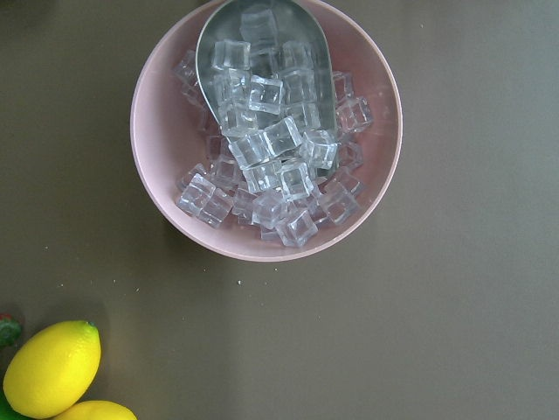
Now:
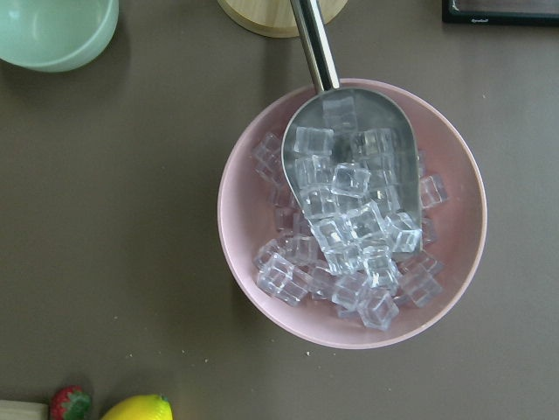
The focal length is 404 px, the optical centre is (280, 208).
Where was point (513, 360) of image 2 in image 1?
[441, 290]
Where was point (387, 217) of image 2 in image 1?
[304, 133]
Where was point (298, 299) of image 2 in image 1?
[220, 221]
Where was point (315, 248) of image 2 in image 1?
[238, 171]
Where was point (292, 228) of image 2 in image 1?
[219, 153]
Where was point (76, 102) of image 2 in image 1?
[3, 27]
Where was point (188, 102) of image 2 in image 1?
[119, 28]
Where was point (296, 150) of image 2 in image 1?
[215, 66]
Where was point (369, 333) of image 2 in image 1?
[287, 250]
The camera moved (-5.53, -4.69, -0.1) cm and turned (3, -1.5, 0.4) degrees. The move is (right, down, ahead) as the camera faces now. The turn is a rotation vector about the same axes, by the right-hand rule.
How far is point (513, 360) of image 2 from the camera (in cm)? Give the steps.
In image 1: (441, 290)
Lens distortion: small
With the camera's turn undone = (441, 290) rotated by (-3, 1.5, -0.4) degrees = (456, 312)
Shift in x = 456 - 513 = -57 px
Pixels from centre = 456 - 280 = 176 px
Depth = (focal length * move right - pixels from centre * move ahead) / shift = (404 * (-5.53) - 176 * (-0.1)) / (-57) = (-2234.12 - (-17.6)) / (-57) = -2216.52 / (-57) = 38.9 cm
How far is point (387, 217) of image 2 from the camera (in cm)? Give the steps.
In image 1: (304, 133)
Lens distortion: small
With the camera's turn undone = (304, 133) rotated by (-3, 1.5, -0.4) degrees = (314, 154)
Shift in x = 314 - 387 = -73 px
Pixels from centre = 314 - 280 = 34 px
Depth = (focal length * move right - pixels from centre * move ahead) / shift = (404 * (-5.53) - 34 * (-0.1)) / (-73) = (-2234.12 - (-3.4)) / (-73) = -2230.72 / (-73) = 30.6 cm
